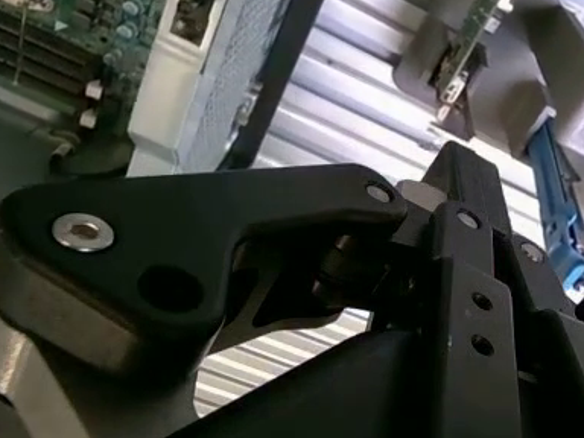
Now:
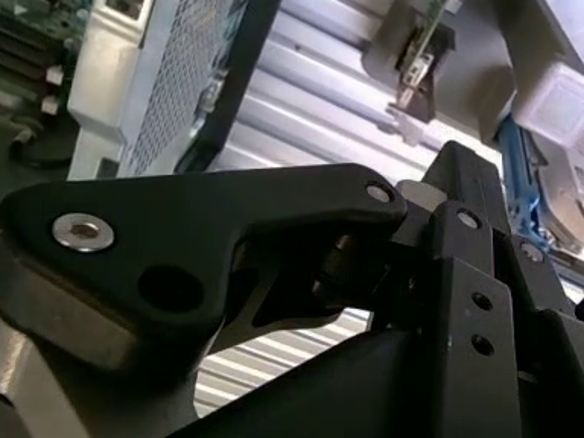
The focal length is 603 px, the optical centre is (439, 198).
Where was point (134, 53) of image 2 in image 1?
[195, 79]
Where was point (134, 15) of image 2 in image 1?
[197, 43]
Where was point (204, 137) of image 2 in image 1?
[237, 149]
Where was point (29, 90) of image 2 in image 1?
[69, 104]
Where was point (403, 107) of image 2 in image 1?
[441, 124]
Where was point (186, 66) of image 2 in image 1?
[231, 85]
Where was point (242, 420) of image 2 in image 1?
on the gripper
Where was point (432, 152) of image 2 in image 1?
hidden
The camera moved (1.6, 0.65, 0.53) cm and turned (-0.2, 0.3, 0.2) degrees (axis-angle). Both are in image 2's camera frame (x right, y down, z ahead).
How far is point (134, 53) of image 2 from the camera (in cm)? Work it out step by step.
Match in image 1: (195, 79)
Lens distortion: small
Without the rotation = (195, 79) rotated by (0.2, -0.3, -0.2) degrees = (191, 77)
Disparity in x = 191 - 134 = 57 px
Pixels from centre = 191 - 439 = -248 px
Depth = (focal length * move right - pixels from centre * move ahead) / disparity = (603 * 1.6 - (-248) * 0.53) / 57 = (964.8 - (-131.44)) / 57 = 1096.24 / 57 = 19.2 cm
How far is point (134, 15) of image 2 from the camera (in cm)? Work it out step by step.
Match in image 1: (197, 43)
Lens distortion: small
Without the rotation = (197, 43) rotated by (0.2, -0.3, -0.2) degrees = (193, 41)
Disparity in x = 193 - 134 = 59 px
Pixels from centre = 193 - 439 = -246 px
Depth = (focal length * move right - pixels from centre * move ahead) / disparity = (603 * 1.6 - (-246) * 0.53) / 59 = (964.8 - (-130.38)) / 59 = 1095.18 / 59 = 18.6 cm
